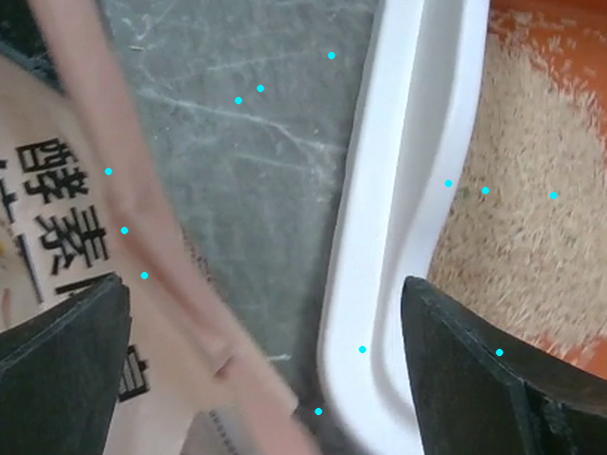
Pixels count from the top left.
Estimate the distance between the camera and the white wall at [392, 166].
Looking through the camera, the white wall at [392, 166] is about 11.3 inches away.
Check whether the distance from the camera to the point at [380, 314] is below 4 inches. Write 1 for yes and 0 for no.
0
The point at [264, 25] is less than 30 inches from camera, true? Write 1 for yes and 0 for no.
1
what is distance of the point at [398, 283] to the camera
The estimated depth of the point at [398, 283] from the camera is 9.8 inches.
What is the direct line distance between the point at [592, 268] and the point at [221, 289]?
The point at [221, 289] lies at a distance from the point at [592, 268] of about 9.5 inches.
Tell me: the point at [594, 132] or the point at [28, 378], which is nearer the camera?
Between the point at [594, 132] and the point at [28, 378], the lens is nearest to the point at [28, 378].
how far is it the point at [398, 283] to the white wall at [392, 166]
The estimated distance from the white wall at [392, 166] to the point at [398, 283] is 2.6 inches.
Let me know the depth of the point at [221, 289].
The camera sees the point at [221, 289] at a depth of 14.8 inches.
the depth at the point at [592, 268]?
The point at [592, 268] appears at a camera distance of 15.0 inches.
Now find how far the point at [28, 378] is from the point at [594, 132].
Straight-line distance, the point at [594, 132] to the point at [28, 378]: 16.5 inches.
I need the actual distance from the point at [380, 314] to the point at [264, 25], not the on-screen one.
From the point at [380, 314] to the point at [264, 25] it is 10.8 inches.
